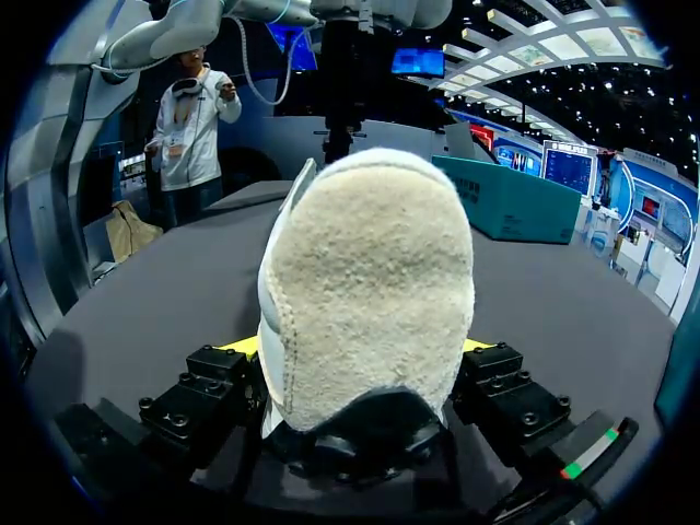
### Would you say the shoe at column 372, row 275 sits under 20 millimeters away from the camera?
no

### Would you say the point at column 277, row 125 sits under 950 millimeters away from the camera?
no

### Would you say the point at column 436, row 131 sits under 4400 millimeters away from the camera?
yes

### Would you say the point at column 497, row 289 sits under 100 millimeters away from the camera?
no

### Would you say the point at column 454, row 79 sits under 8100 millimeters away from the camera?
yes

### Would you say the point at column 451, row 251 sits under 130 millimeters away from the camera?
yes

